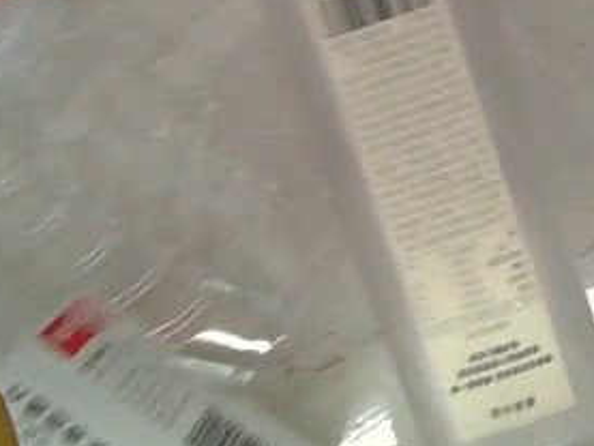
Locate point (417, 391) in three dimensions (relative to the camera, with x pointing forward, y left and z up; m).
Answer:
(0.234, -0.033, -0.045)

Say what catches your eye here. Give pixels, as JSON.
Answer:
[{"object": "clear flat bottle", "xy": [421, 219]}]

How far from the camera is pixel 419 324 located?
8.65 inches

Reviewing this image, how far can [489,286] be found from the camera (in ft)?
0.702

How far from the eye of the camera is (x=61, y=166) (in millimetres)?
277

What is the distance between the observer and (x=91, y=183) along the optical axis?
0.278 m

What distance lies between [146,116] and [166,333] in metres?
0.071

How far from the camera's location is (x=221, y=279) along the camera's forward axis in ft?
0.926

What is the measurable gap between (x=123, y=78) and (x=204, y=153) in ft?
0.111

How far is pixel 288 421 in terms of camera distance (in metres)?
0.294

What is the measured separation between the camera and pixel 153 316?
28.8cm

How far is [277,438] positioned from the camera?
0.836 feet

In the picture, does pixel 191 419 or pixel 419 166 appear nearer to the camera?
pixel 419 166

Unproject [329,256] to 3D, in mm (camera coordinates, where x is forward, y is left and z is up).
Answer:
(277, -11, -10)

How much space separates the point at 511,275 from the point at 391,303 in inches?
1.28

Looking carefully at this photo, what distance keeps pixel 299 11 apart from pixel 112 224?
11.1 centimetres

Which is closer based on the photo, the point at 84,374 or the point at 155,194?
the point at 84,374

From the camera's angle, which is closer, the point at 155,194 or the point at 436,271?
the point at 436,271
